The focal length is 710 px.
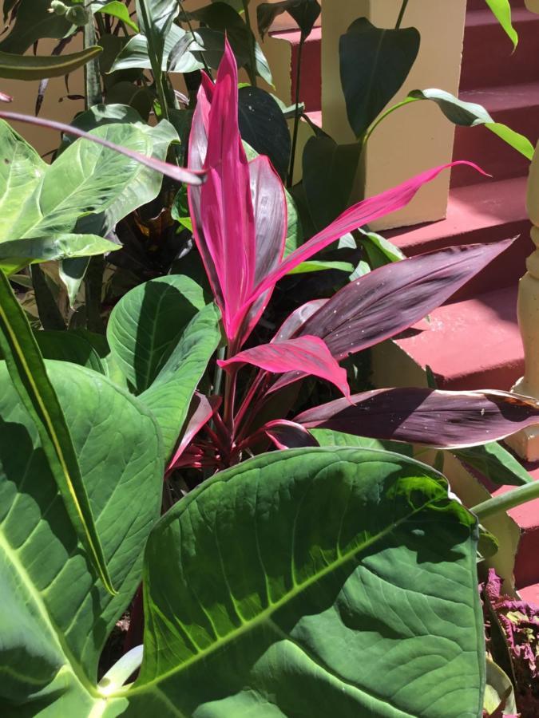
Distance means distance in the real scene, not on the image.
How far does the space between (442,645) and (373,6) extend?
1303mm

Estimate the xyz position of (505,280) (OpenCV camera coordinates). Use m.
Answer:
(0.56, -0.19, 1.68)

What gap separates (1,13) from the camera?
2.13m

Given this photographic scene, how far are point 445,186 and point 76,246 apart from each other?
1192mm

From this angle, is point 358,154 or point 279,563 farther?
point 358,154

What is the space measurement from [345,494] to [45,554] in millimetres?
195

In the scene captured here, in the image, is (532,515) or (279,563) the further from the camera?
(532,515)

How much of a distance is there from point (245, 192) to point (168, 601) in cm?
40

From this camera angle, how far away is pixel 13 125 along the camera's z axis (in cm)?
186

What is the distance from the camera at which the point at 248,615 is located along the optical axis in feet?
1.48

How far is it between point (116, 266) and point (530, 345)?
74cm

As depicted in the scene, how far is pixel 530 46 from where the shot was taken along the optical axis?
1.95 metres

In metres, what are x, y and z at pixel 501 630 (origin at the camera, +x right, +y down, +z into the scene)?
(0.31, 0.36, 0.94)

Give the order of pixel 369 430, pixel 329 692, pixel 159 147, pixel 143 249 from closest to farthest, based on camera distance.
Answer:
pixel 329 692 < pixel 369 430 < pixel 159 147 < pixel 143 249

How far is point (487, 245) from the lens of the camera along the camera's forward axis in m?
0.80

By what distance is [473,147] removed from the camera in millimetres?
1782

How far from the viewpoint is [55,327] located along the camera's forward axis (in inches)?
39.9

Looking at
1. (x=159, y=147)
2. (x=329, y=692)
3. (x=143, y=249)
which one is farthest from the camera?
(x=143, y=249)

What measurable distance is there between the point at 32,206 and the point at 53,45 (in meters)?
1.56

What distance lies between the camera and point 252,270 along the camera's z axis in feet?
2.35

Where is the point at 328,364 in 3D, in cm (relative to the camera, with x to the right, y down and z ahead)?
(5, 1, 61)

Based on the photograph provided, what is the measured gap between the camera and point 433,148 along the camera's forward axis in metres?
1.60

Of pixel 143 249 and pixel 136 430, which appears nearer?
pixel 136 430
